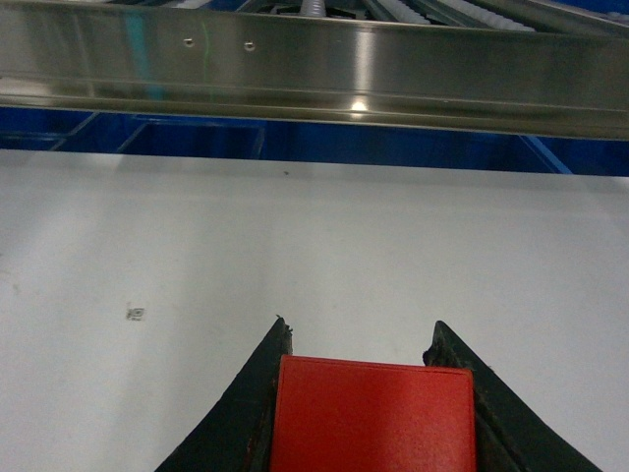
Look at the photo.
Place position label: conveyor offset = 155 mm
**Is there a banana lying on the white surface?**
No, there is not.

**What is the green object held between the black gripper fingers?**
The object between the black gripper fingers is red, not green.

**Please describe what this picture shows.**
A red object sits between two black gripper fingers above a plain white surface, with a shiny metal structure and blue areas in the background.

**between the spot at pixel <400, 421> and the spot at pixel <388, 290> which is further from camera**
The spot at pixel <388, 290>

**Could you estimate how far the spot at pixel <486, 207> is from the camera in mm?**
476 mm

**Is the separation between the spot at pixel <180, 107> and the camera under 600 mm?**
Yep

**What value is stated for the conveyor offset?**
155 mm

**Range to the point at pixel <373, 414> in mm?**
66 mm

